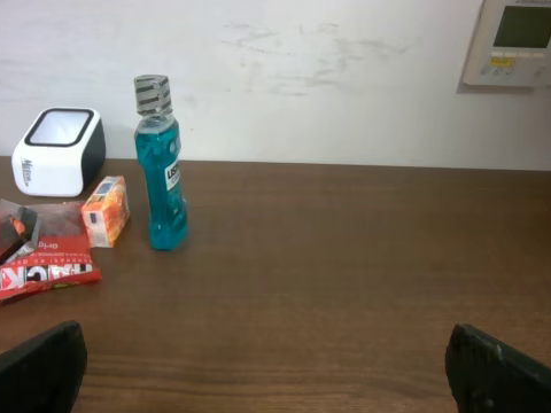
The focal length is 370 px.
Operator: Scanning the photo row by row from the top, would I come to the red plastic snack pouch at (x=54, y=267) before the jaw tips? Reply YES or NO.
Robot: YES
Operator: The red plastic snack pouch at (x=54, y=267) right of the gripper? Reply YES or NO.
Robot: NO
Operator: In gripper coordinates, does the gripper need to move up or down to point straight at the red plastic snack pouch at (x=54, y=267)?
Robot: down
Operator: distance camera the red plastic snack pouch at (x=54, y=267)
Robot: 334 millimetres
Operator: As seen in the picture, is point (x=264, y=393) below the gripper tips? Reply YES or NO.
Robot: YES
